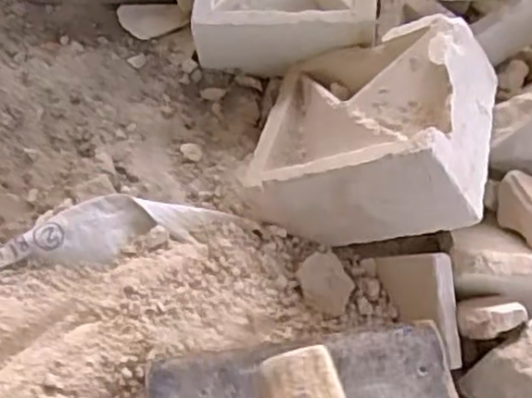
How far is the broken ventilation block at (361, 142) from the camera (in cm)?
73.9
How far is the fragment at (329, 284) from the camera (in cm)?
69.0
